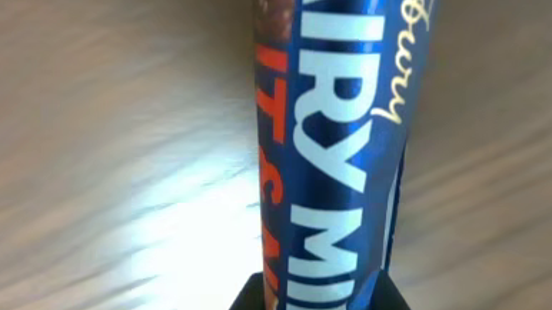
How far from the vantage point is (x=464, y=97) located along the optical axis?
0.11m

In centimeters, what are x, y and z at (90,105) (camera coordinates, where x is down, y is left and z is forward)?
(-1.2, 4.5, 11.7)

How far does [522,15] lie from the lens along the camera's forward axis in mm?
100

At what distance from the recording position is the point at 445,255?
128mm

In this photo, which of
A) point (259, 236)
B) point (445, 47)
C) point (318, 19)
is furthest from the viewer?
point (259, 236)

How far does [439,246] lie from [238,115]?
0.217 ft

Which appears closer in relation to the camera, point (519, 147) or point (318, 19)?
point (318, 19)

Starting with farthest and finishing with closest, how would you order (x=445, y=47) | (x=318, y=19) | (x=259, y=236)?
(x=259, y=236) → (x=445, y=47) → (x=318, y=19)

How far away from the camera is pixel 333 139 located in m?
0.06

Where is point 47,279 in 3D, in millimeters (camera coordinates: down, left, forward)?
(36, 66, 140)

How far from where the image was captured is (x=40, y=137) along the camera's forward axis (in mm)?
122

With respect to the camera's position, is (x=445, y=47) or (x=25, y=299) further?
(x=25, y=299)

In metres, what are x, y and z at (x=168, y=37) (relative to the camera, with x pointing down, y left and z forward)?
(-0.027, 0.025, 0.109)

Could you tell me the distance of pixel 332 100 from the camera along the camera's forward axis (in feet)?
0.18

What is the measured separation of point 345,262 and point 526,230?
0.276 feet

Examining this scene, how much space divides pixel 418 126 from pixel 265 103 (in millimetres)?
64

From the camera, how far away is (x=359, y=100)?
0.178 ft

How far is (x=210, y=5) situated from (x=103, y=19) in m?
0.03

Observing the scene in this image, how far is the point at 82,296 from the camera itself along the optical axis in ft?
0.47

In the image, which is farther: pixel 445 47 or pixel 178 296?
pixel 178 296

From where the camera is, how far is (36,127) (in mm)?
120

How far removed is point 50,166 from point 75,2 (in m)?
0.04
